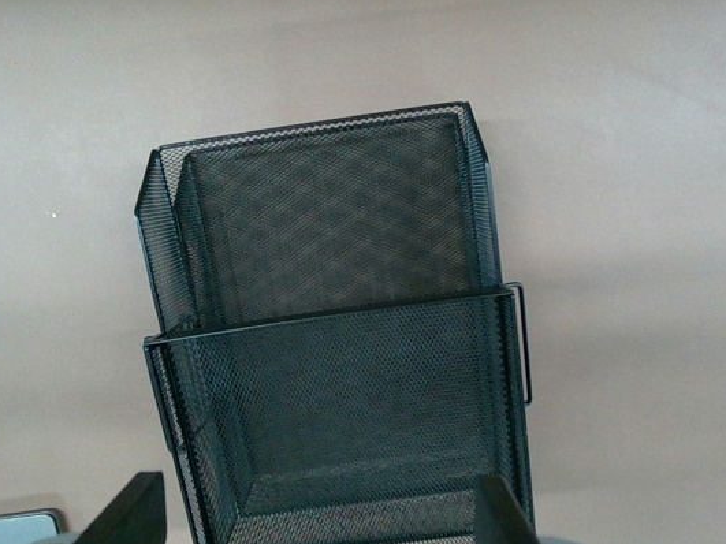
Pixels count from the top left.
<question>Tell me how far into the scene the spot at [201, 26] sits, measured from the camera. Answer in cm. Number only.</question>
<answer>46.4</answer>
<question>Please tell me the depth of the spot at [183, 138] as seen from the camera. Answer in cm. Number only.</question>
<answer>47.9</answer>
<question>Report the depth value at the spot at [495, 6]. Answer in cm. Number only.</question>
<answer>46.0</answer>
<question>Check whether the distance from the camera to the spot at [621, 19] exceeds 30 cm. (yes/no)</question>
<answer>Yes.</answer>
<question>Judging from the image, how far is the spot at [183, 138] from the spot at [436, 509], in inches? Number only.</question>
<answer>15.5</answer>
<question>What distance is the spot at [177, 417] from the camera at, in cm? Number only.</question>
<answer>37.2</answer>
